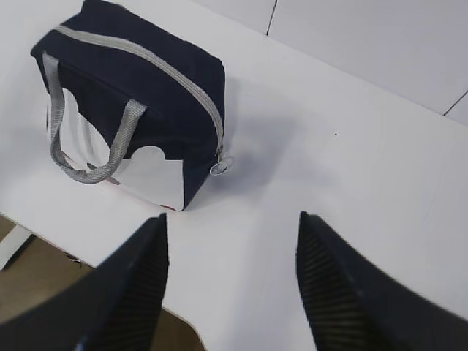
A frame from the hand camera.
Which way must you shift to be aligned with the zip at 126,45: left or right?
left
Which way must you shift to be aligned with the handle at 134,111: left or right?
left
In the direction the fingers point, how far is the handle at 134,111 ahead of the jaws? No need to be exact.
0.25 m
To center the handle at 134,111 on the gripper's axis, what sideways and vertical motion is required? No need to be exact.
left by 0.09 m; down by 0.03 m
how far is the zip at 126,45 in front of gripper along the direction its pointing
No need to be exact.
0.31 m
